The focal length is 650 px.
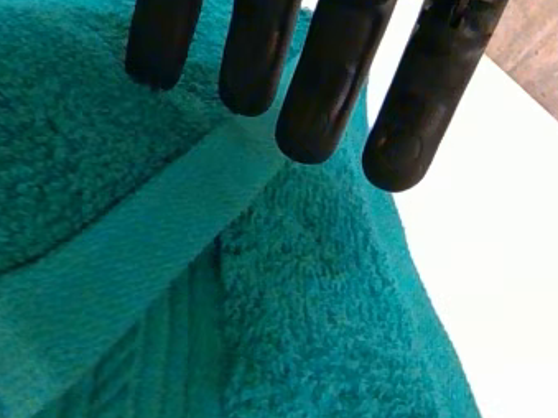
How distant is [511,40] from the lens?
0.554 metres

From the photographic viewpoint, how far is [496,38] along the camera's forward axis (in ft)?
1.839

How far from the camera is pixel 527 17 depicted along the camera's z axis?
0.545m

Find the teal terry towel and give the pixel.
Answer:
(58, 134)

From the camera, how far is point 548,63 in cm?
54.0

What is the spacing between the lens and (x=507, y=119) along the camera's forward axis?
39.9 centimetres

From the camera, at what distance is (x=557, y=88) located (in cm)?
53.8
